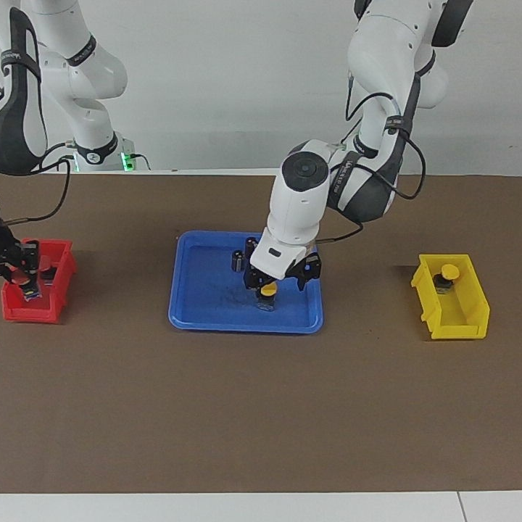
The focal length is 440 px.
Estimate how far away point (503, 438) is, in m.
0.844
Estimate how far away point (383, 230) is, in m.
1.134
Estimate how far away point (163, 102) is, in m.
1.762
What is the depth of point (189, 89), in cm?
171.9
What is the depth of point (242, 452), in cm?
82.4
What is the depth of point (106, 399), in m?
0.876
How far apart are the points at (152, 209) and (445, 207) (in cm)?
77.7
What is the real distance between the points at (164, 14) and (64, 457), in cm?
136.6
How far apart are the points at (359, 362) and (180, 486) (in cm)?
42.8
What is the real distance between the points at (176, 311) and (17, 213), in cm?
52.2
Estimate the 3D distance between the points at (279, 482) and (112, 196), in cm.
80.3
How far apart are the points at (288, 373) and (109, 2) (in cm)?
130.9
